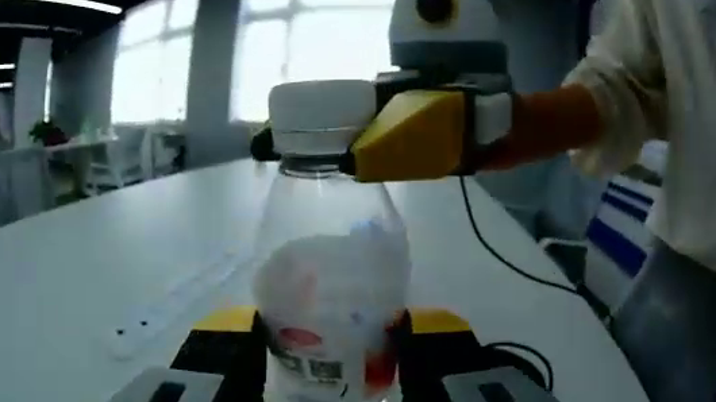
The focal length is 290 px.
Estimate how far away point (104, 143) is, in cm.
225.9
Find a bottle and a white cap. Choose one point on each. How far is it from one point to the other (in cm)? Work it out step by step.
Bottle: at (333, 255), depth ≈ 7.7 cm
White cap: at (318, 118), depth ≈ 6.9 cm
Offset across the image ≈ 3.6 cm
Depth offset = 7.7 − 6.9 = 0.8 cm
Straight-line distance = √(offset across the image² + depth offset²) = √(3.6² + 0.8²) = 3.7 cm
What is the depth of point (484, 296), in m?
0.354
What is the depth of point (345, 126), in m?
0.069
